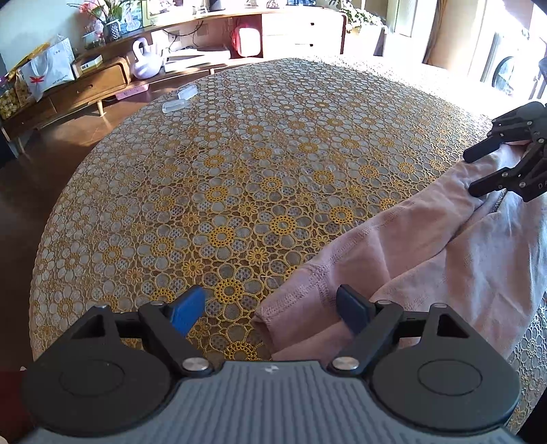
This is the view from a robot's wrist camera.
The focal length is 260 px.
**Question:** If I drew a straight line from point x=114, y=195 to point x=217, y=307, how long would it be? Answer in inches.
**Answer:** 6.6in

**Question:** Distance of point x=114, y=195 from the lens? Answer in inches.
**Answer:** 9.0in

**Question:** What's the distance to point x=217, y=307 from the camera position? Answer in inches.
**Answer:** 6.4in

**Question:** How far does point x=331, y=188 lie from the point of view of this shot? Answer in inches.
**Answer:** 8.8in

